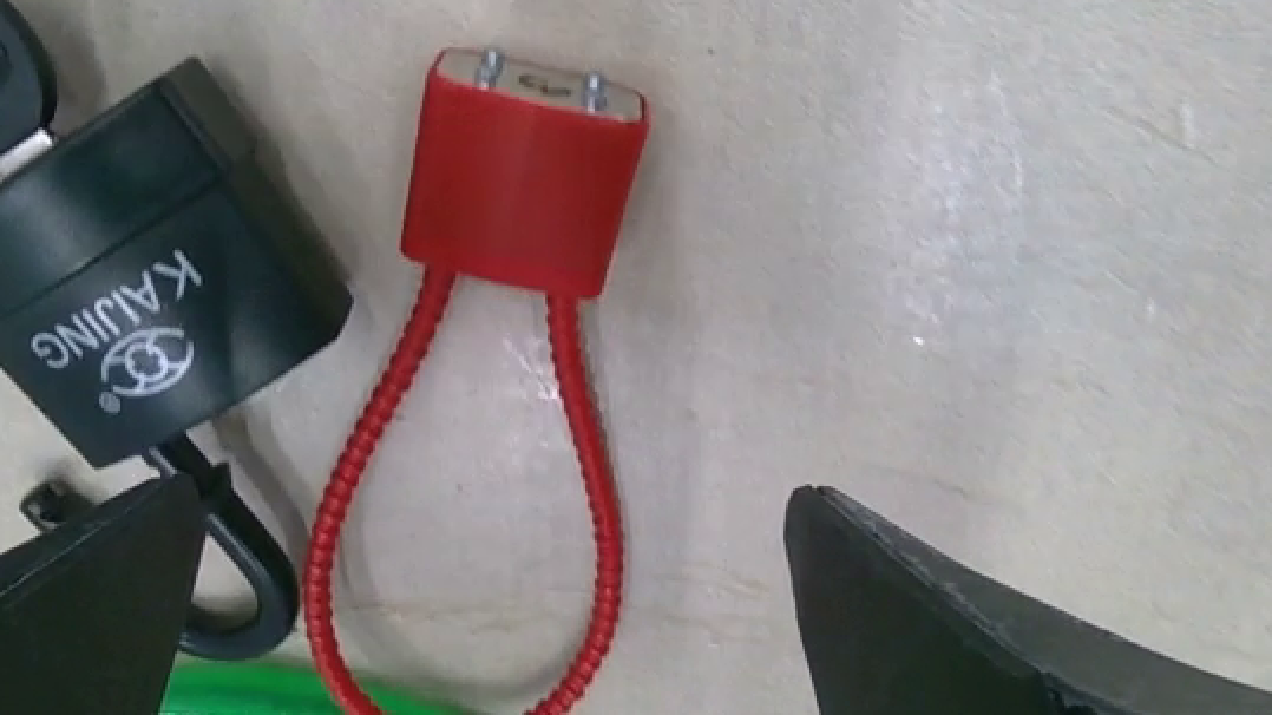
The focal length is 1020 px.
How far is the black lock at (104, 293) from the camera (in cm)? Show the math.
Physical span ~ 5.2 cm
Opposite edges: (4, 371), (262, 172)
Span in the image = sqrt((262 - 4)**2 + (371 - 172)**2) = 326 px
Depth = focal length * physical span / span in the image = 1020 * 5.2 / 326 = 16.3 cm
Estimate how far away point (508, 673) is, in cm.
21.3
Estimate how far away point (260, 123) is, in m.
0.169
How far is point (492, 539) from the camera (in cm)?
20.0
